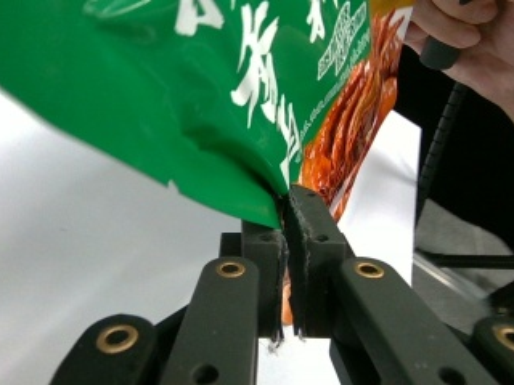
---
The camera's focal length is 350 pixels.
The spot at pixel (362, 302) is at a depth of 6.2 cm.
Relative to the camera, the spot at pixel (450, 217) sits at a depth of 168.5 cm.
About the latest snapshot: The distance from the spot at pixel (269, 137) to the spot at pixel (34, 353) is 12.1 cm.
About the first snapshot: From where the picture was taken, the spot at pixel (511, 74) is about 24.1 cm away.
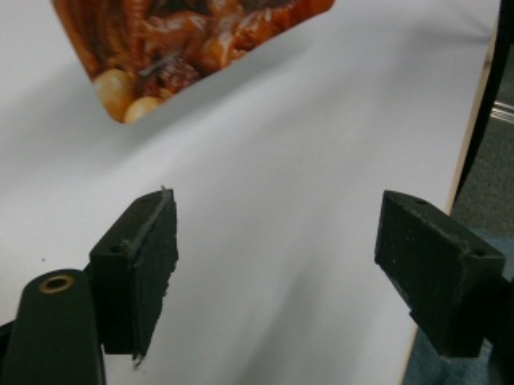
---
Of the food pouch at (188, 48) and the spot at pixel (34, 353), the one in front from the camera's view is the spot at pixel (34, 353).
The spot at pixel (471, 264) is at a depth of 6.9 cm.
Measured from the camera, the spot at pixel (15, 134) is 23.2 cm away.
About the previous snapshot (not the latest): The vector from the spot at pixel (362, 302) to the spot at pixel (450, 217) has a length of 186.2 cm.
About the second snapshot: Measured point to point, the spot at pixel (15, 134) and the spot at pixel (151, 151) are 9.8 cm apart.
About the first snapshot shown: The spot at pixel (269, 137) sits 8.9 cm from the camera.
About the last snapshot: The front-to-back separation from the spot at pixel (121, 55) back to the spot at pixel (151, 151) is 5.8 cm.
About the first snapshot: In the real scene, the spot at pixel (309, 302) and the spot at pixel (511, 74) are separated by 25.1 cm, point to point.
